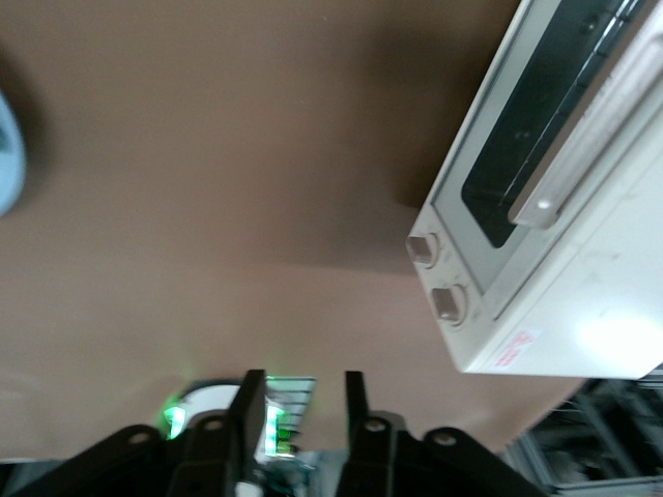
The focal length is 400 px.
Depth of the surface at [476, 417] minus depth of the handle located at [591, 145]?
A. 14.5 inches
B. 26.6 inches
B.
Find the depth of the surface at [297, 326].
A. 15.0 inches
B. 23.0 inches
B.
the surface at [49, 173] further from lens than the surface at [122, 28]
A. No
B. Yes
B.
Which of the two, the surface at [520, 117] or the surface at [281, 218], is further from the camera?
A. the surface at [281, 218]
B. the surface at [520, 117]
A.
So how far away from us is the surface at [31, 150] in this picture?
A. 50.9 inches
B. 14.1 inches
C. 26.8 inches
B.
Determine the distance from the handle located at [591, 145] to the surface at [476, 417].
A. 32.4 inches
B. 7.7 inches
C. 15.8 inches
A.
